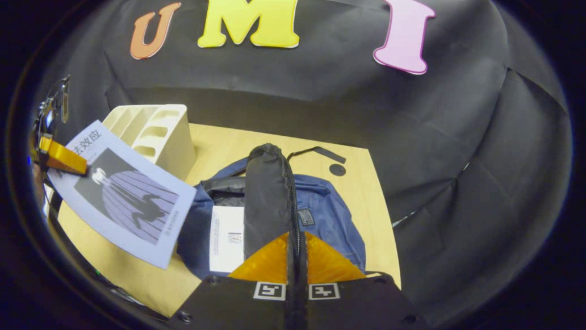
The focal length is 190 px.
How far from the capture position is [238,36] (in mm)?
441

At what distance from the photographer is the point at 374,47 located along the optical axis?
400mm

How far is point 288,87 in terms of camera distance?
55.3 centimetres

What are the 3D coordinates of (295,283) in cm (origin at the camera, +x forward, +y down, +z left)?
(7.5, 6.6, -0.1)

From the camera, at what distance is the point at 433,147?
56.6 cm

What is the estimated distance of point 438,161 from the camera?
0.59 metres

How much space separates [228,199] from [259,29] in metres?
0.56

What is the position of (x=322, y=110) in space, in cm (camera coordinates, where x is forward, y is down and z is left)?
(59.7, -20.7, -9.7)

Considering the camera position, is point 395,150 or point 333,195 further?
point 395,150

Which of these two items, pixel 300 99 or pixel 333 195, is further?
pixel 300 99

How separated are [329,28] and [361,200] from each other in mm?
580

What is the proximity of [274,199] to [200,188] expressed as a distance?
1.093 ft

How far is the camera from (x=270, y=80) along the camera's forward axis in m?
0.55

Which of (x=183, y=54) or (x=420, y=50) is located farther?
(x=183, y=54)

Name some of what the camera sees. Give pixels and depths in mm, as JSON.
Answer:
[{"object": "bookshelf", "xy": [154, 131], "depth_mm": 400}, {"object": "table", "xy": [367, 196], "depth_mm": 532}, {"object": "schoolbag", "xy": [326, 213], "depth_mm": 423}]

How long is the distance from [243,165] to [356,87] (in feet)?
1.44

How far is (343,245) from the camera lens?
1.182 feet

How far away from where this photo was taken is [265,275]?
0.08 m
